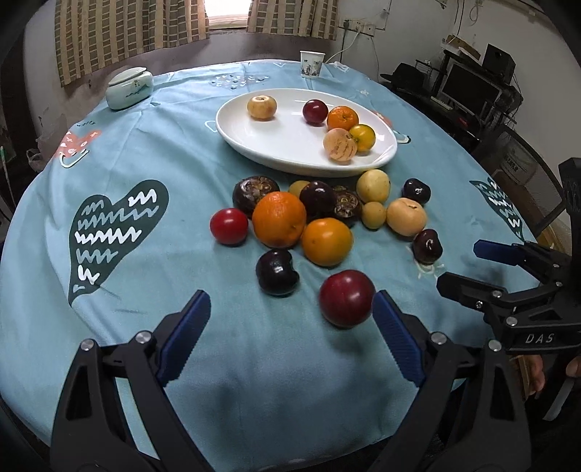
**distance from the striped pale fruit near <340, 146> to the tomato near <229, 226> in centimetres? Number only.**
15.7

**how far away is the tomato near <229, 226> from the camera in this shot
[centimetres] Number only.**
17.1

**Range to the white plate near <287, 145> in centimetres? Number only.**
27.5

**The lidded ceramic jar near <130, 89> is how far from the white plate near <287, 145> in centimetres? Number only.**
44.1

